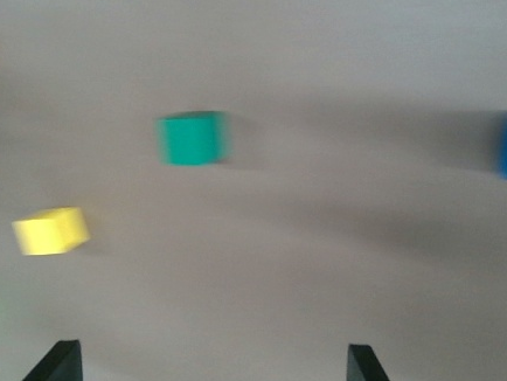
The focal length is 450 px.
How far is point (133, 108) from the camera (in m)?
0.533
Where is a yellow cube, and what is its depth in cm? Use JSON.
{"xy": [54, 230], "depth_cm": 57.3}
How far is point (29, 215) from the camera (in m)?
0.661
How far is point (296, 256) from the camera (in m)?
0.506
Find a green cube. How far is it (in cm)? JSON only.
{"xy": [192, 137], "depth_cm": 45.5}
